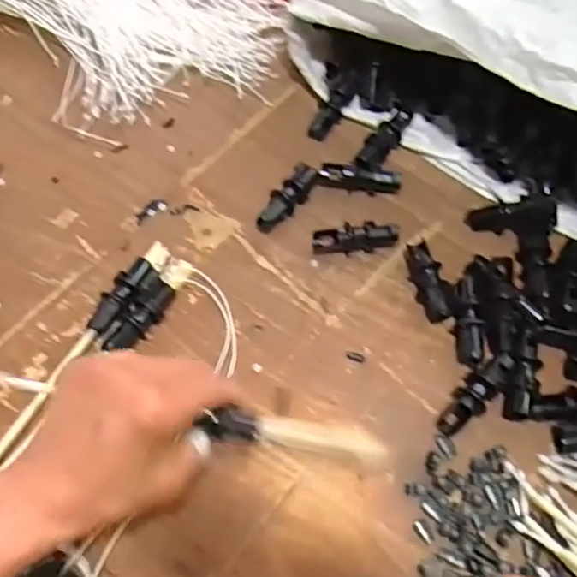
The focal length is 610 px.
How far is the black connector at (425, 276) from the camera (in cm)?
47.5
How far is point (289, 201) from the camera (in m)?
0.495
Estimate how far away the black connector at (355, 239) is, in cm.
48.8
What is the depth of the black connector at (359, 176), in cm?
50.6
